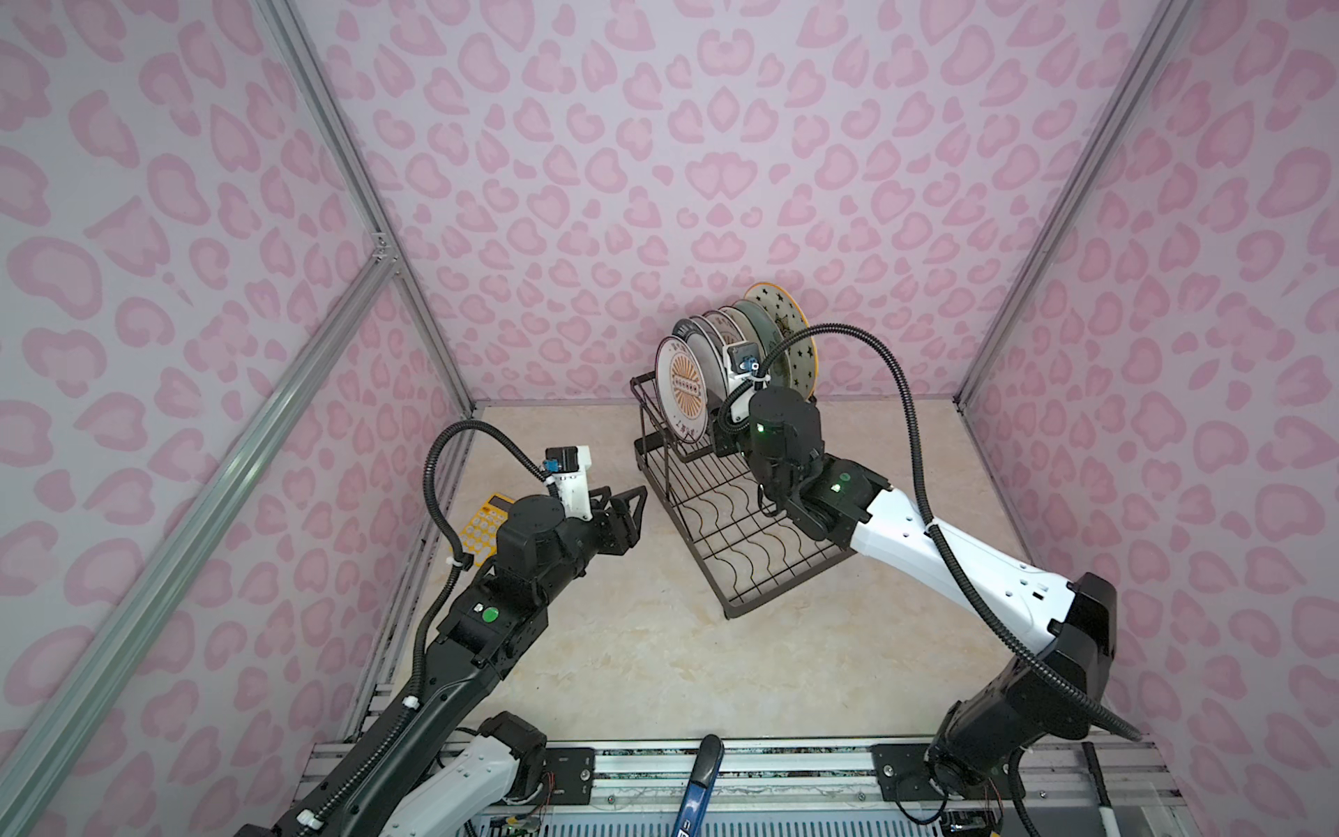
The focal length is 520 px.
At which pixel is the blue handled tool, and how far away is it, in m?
(710, 752), 0.718 m
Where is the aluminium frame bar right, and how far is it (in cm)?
(1157, 41), 71.9 cm
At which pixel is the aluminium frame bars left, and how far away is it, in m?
(165, 571), 0.532 m
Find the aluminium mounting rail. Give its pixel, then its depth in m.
(763, 786), 0.743 m
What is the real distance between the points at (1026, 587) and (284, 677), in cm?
91.7
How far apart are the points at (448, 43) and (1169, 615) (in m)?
1.325
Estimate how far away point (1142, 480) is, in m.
0.799
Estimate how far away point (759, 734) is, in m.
0.787
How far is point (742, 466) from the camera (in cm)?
107.7
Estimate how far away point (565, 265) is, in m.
1.007
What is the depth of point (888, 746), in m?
0.765
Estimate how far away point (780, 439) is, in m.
0.523
